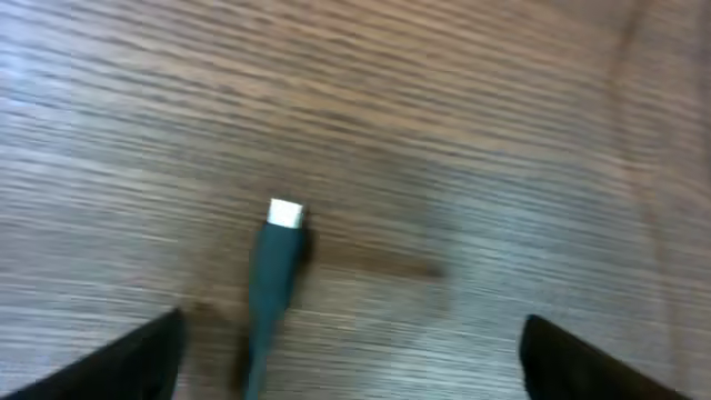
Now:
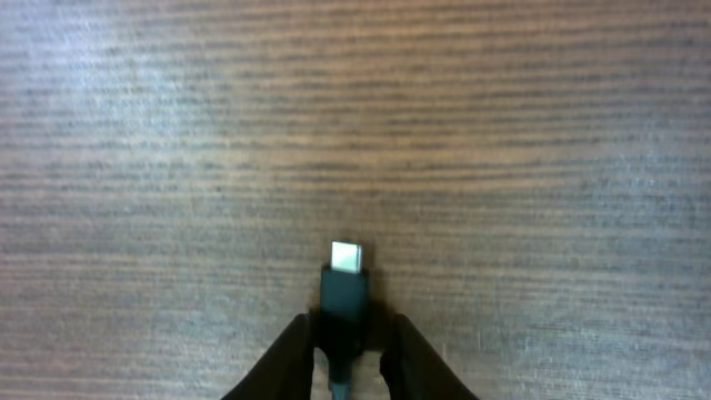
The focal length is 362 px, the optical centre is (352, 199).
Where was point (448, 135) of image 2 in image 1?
[444, 116]
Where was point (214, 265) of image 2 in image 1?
[207, 192]
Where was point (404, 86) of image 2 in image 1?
[419, 67]
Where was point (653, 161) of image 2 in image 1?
[573, 170]
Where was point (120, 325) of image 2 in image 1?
[72, 245]
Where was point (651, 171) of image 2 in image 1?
[571, 177]
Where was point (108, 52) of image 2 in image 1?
out of view
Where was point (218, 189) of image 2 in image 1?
[231, 117]
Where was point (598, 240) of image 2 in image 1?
[532, 223]
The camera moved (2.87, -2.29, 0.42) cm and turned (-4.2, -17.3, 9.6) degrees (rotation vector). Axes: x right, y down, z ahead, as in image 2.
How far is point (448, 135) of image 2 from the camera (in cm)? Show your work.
In image 1: (444, 116)
Lens distortion: small
Without the rotation = (444, 116) rotated by (4.2, 17.3, -9.6) degrees = (557, 48)
Parallax in x = 557 - 448 = 109 px
Pixels from centre = 557 - 352 = 205 px
Depth = (focal length · move right - pixels from centre · move ahead) / parallax = (362 · 2.87 - 205 · 0.42) / 109 = (1038.94 - 86.1) / 109 = 952.84 / 109 = 8.7 cm
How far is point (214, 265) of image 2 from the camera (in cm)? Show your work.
In image 1: (207, 192)
Lens distortion: small
Without the rotation = (207, 192) rotated by (4.2, 17.3, -9.6) degrees = (321, 181)
Parallax in x = 321 - 214 = 107 px
Pixels from centre = 321 - 352 = -31 px
Depth = (focal length · move right - pixels from centre · move ahead) / parallax = (362 · 2.87 - (-31) · 0.42) / 107 = (1038.94 - (-13.02)) / 107 = 1051.96 / 107 = 9.8 cm
